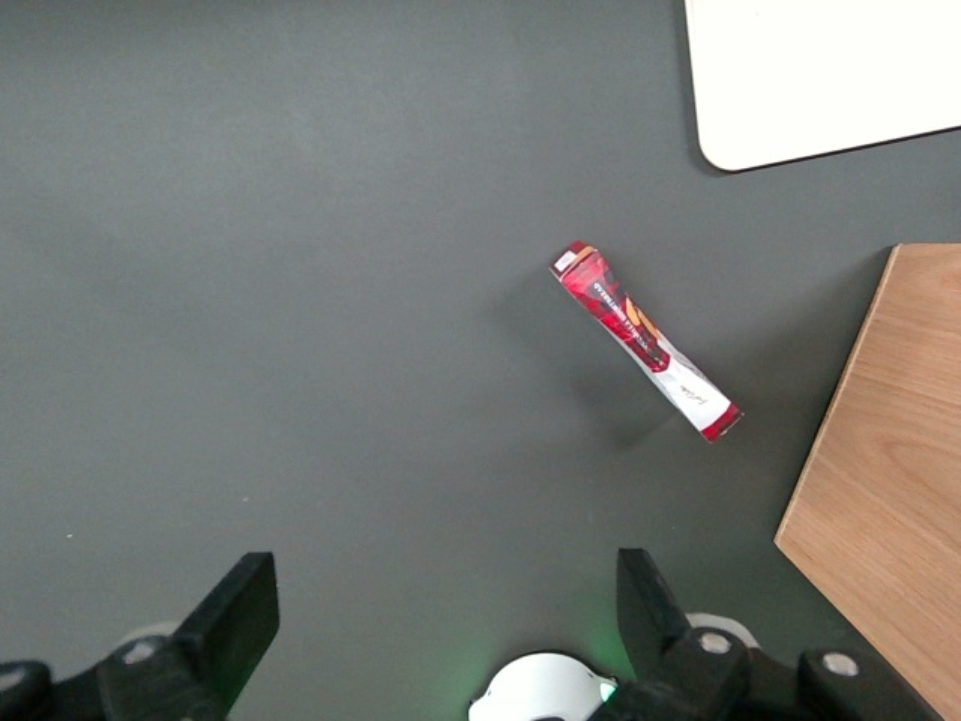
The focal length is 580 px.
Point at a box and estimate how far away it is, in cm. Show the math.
Position in the image: (647, 341)
Edges: (565, 251), (728, 428)
Apparent size = √((728 − 565)² + (428 − 251)²) = 241 px
Real size ≈ 21.9 cm
Depth = focal length × real size / apparent size = 580 × 21.9 / 241 = 52.7 cm
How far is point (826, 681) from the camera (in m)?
0.09
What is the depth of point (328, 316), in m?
0.60
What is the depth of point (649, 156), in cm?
56.6
